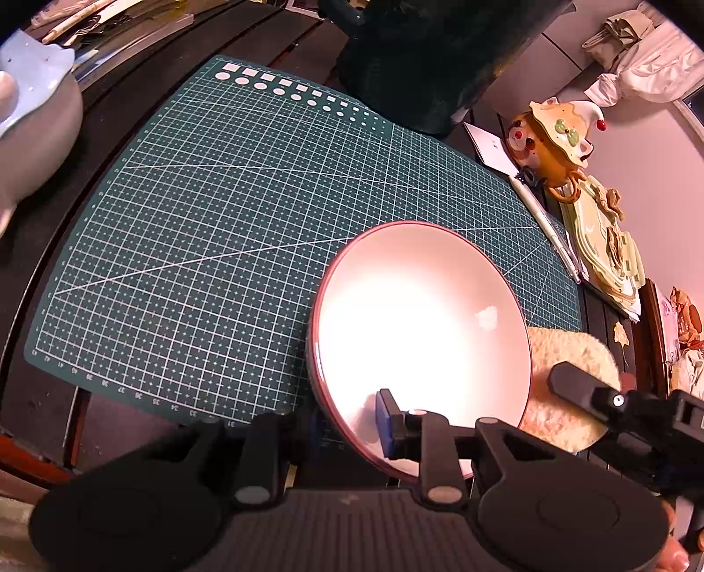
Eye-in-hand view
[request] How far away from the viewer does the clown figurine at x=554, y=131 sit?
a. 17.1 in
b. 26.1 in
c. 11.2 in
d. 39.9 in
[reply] c.
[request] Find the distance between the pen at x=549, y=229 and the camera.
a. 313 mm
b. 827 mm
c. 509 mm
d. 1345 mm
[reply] a.
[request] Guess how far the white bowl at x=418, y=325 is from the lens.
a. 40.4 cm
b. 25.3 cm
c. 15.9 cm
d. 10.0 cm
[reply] c.
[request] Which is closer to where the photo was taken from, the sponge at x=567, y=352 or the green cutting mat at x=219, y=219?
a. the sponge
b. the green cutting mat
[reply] a.
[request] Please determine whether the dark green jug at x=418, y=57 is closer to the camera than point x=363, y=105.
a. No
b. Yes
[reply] b.
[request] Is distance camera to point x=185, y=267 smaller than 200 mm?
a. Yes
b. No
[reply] a.
